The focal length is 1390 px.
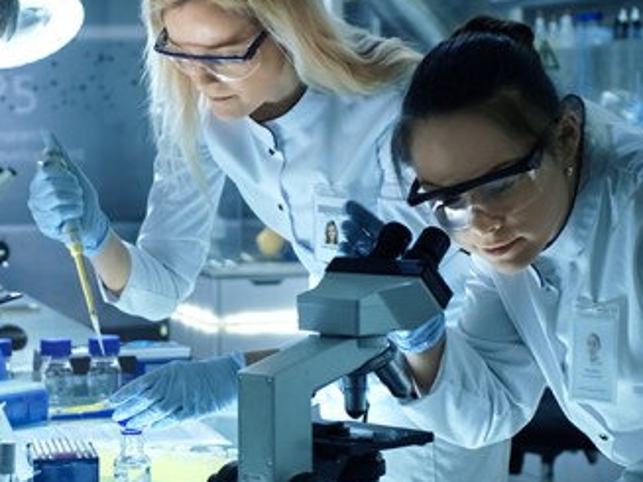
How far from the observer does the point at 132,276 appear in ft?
9.95

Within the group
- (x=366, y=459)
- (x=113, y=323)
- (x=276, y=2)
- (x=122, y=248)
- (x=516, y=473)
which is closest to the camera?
(x=366, y=459)

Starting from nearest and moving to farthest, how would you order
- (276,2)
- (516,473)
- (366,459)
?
(366,459) < (276,2) < (516,473)

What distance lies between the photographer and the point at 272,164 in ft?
9.47

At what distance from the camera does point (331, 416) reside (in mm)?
2655

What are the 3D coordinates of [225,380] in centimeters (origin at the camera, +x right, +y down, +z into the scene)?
(-16, 23, 229)

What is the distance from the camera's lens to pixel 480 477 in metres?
2.82

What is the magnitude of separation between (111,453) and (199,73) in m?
0.73

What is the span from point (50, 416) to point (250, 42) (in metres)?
0.85

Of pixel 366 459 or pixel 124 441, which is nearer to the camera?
pixel 366 459

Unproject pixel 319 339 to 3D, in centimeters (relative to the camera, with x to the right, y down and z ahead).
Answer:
(0, 11, 162)

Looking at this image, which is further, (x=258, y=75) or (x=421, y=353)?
(x=258, y=75)

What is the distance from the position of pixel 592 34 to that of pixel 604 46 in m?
0.09

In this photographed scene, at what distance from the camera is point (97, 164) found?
7.21 metres

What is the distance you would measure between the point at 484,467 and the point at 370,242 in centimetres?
99

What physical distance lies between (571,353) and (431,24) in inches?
191

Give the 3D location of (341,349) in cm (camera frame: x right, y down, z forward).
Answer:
(2, 12, 159)

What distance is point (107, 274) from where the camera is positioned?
3031mm

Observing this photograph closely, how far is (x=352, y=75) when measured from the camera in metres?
2.63

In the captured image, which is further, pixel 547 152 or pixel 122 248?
pixel 122 248

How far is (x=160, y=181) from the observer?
3132 millimetres

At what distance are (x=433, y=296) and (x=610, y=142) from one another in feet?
1.29

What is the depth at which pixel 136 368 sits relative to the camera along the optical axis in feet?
9.74
